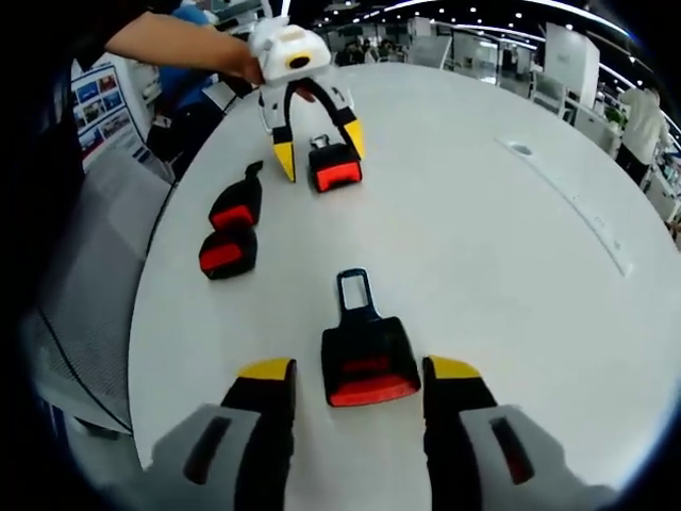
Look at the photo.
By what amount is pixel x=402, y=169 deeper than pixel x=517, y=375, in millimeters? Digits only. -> 137
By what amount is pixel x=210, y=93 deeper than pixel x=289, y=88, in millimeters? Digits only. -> 507
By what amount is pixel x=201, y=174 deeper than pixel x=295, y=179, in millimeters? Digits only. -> 101
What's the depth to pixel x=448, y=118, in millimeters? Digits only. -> 338
